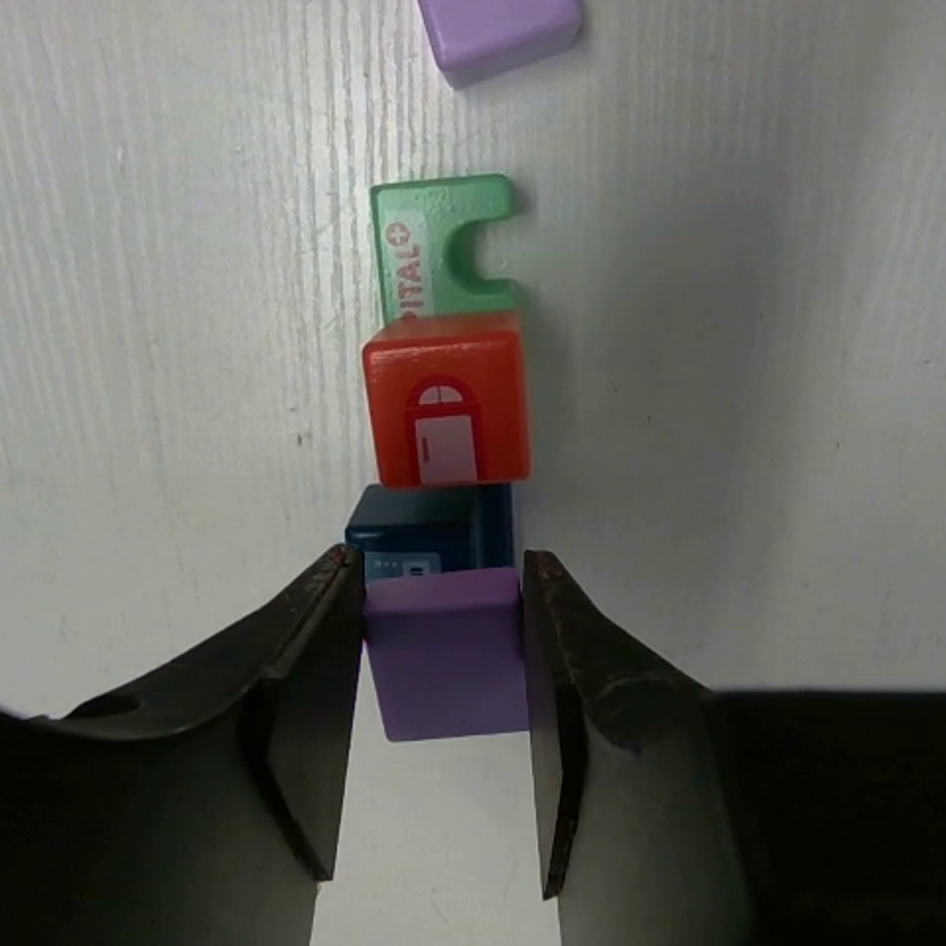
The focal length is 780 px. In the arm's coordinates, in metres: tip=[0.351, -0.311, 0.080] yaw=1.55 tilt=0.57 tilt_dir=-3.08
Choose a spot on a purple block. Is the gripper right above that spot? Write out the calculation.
Purple block: at (440, 631)
Going straight down, the gripper lands at: (444, 567)
Gap right in the image ≈ 0.000 m
Gap up in the image ≈ -0.009 m
Image right, in the arm's axes = (cos(yaw), sin(yaw)) = (cos(1.55), sin(1.55)) = (0.021, 1.000)
Image up, in the arm's axes = (-sin(yaw), cos(yaw)) = (-1.000, 0.021)
Move = gap right * image right + gap up * image up = 0.000 * (0.021, 1.000) + (-0.009) * (-1.000, 0.021) = (0.009, 0.000) m
Goal = tip + move = (0.351, -0.311) + (0.009, 0.000) = (0.360, -0.311) m
Distance to move = sqrt(0.009^2 + 0.000^2) = 0.009 m
Lined up (within 0.02 m)? 0.009 < 0.02, so yes
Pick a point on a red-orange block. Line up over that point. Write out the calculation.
Red-orange block: at (444, 379)
Going straight down, the gripper lands at: (444, 567)
Gap right in the image ≈ -0.001 m
Gap up in the image ≈ 0.036 m
Image right, in the arm's axes = (cos(yaw), sin(yaw)) = (cos(1.55), sin(1.55)) = (0.021, 1.000)
Image up, in the arm's axes = (-sin(yaw), cos(yaw)) = (-1.000, 0.021)
Move = gap right * image right + gap up * image up = -0.001 * (0.021, 1.000) + 0.036 * (-1.000, 0.021) = (-0.036, 0.000) m
Goal = tip + move = (0.351, -0.311) + (-0.036, 0.000) = (0.315, -0.311) m
Distance to move = sqrt((-0.036)^2 + 0.000^2) = 0.036 m
Already lined up (within 0.02 m)? 0.036 >= 0.02, so no
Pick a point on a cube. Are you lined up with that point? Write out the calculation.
Cube: at (458, 527)
Going straight down, the gripper lands at: (444, 567)
Gap right in the image ≈ 0.001 m
Gap up in the image ≈ -0.001 m
Image right, in the arm's axes = (cos(yaw), sin(yaw)) = (cos(1.55), sin(1.55)) = (0.021, 1.000)
Image up, in the arm's axes = (-sin(yaw), cos(yaw)) = (-1.000, 0.021)
Move = gap right * image right + gap up * image up = 0.001 * (0.021, 1.000) + (-0.001) * (-1.000, 0.021) = (0.001, 0.001) m
Goal = tip + move = (0.351, -0.311) + (0.001, 0.001) = (0.352, -0.310) m
Distance to move = sqrt(0.001^2 + 0.001^2) = 0.001 m
Lined up (within 0.02 m)? 0.001 < 0.02, so yes
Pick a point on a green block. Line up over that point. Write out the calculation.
Green block: at (422, 217)
Going straight down, the gripper lands at: (444, 567)
Gap right in the image ≈ -0.007 m
Gap up in the image ≈ 0.065 m
Image right, in the arm's axes = (cos(yaw), sin(yaw)) = (cos(1.55), sin(1.55)) = (0.021, 1.000)
Image up, in the arm's axes = (-sin(yaw), cos(yaw)) = (-1.000, 0.021)
Move = gap right * image right + gap up * image up = -0.007 * (0.021, 1.000) + 0.065 * (-1.000, 0.021) = (-0.065, -0.006) m
Goal = tip + move = (0.351, -0.311) + (-0.065, -0.006) = (0.286, -0.317) m
Distance to move = sqrt((-0.065)^2 + (-0.006)^2) = 0.065 m
Already lined up (within 0.02 m)? 0.065 >= 0.02, so no
